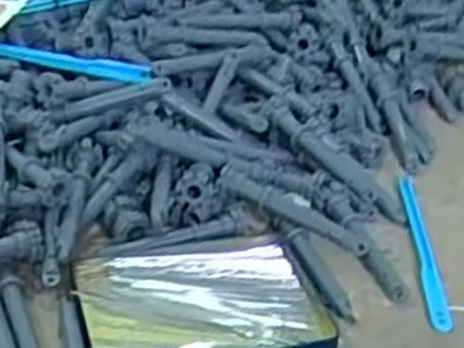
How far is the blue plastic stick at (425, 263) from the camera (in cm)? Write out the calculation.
Endpoints: (400, 176), (445, 332)
Actual span ≈ 9.9 cm
Span in the image = √((445 - 400)² + (332 - 176)²) = 162 px
Focal length ≈ 860 px
Depth = focal length × actual span / span in the image = 860 × 9.9 / 162 = 52.6 cm
